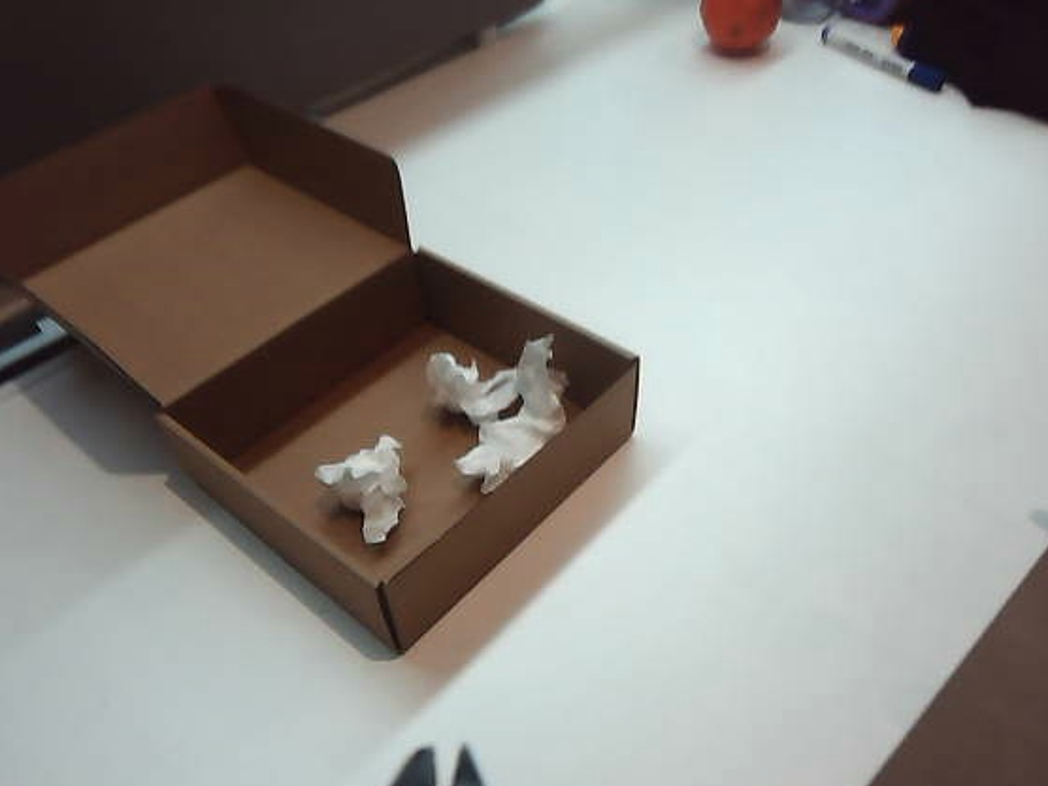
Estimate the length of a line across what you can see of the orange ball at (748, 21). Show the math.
True span ≈ 7.3 cm
Opposite edges: (702, 21), (777, 21)
Apparent span = 777 - 702 = 75 px
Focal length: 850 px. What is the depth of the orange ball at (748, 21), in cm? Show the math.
Depth = focal length · true span / apparent span = 850 · 7.3 / 75 = 82.7 cm
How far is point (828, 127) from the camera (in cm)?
77.4
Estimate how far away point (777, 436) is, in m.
0.53
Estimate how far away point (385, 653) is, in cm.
43.8
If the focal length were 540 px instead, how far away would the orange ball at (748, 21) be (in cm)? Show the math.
Depth = focal length · true span / apparent span = 540 · 7.3 / 75 = 52.6 cm
